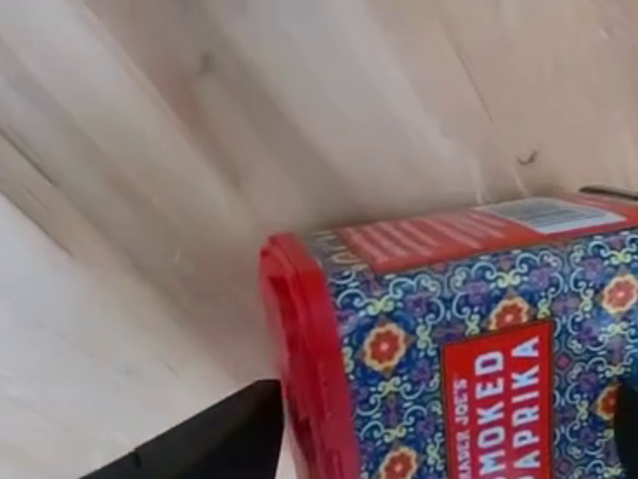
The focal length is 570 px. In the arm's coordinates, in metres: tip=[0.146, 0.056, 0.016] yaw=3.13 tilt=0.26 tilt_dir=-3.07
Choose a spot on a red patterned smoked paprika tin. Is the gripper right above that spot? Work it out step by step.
Red patterned smoked paprika tin: at (501, 387)
Spot straight below the gripper: (458, 404)
Gap right in the image: about 0.003 m
Gap up in the image: about 0.009 m
Image right, in the arm's axes = (cos(yaw), sin(yaw)) = (cos(3.13), sin(3.13)) = (-1.000, 0.012)
Image up, in the arm's axes = (-sin(yaw), cos(yaw)) = (-0.012, -1.000)
Move = gap right * image right + gap up * image up = 0.003 * (-1.000, 0.012) + 0.009 * (-0.012, -1.000) = (-0.003, -0.009) m
New position = tip + move = (0.146, 0.056) + (-0.003, -0.009) = (0.143, 0.047) m
Distance to move = sqrt((-0.003)^2 + (-0.009)^2) = 0.009 m
Lined up (within 0.02 m)? 0.009 < 0.02, so yes
